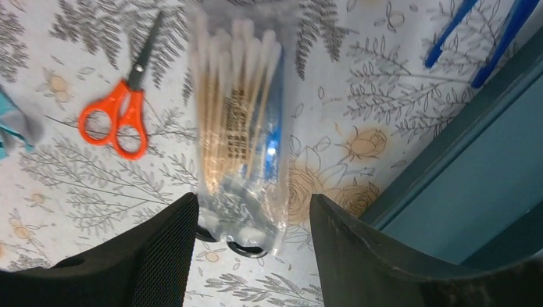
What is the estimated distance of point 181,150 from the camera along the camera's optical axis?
20.4 cm

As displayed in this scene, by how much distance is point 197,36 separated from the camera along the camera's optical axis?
0.571ft

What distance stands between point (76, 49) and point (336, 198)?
17.3 cm

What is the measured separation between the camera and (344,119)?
0.609ft

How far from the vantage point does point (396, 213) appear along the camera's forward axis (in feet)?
0.572

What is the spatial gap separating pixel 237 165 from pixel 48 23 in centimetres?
13.0

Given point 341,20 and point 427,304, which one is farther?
point 341,20

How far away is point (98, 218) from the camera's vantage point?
235mm

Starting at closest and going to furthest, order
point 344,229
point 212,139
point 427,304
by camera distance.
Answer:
point 427,304, point 344,229, point 212,139

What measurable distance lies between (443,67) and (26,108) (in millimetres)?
240

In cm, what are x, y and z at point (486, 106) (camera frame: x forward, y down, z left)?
(15.4, -2.1, -9.5)

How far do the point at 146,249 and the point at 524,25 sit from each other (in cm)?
18.4

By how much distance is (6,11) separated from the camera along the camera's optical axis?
17.7 centimetres

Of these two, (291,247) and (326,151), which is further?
(291,247)

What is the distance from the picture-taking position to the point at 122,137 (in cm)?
20.4

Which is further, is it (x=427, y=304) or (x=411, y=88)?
(x=411, y=88)

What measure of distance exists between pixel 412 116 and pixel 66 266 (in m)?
0.169

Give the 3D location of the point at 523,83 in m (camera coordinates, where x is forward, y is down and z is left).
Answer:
(0.142, -0.029, -0.103)

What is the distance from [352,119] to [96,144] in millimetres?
155

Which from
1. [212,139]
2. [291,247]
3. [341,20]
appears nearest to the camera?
[341,20]

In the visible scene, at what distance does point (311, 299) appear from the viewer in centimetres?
24.7

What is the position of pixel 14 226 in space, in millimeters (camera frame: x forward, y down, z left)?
(248, 57, 198)

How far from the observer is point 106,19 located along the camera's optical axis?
17.5 centimetres
